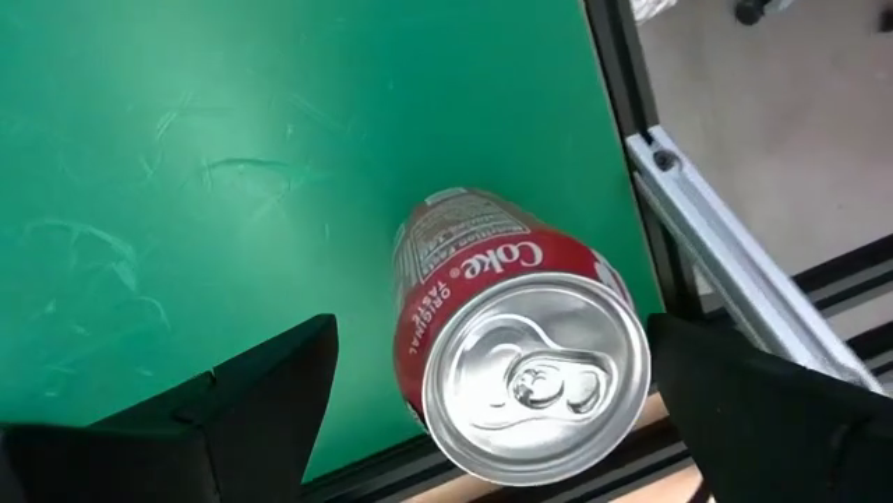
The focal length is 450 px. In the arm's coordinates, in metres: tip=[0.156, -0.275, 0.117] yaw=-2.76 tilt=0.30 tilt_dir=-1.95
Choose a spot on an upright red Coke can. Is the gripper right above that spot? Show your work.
Upright red Coke can: pixel (516, 365)
Where the gripper would land: (493, 336)
Offset right in the picture ≈ -0.002 m
Offset up in the picture ≈ 0.001 m
Picture right, in the arm's axes = (cos(yaw), sin(yaw)) = (cos(-2.76), sin(-2.76)) = (-0.928, -0.372)
Picture up, in the arm's axes = (-sin(yaw), cos(yaw)) = (0.372, -0.928)
Move = offset right × picture right + offset up × picture up = -0.002 × (-0.928, -0.372) + 0.001 × (0.372, -0.928) = (0.002, 0.000) m
New position = tip + move = (0.156, -0.275) + (0.002, 0.000) = (0.158, -0.275) m
Length of the move = √(0.002² + 0.000²) = 0.002 m
Lined up (within 0.02 m)? 0.002 < 0.02, so yes
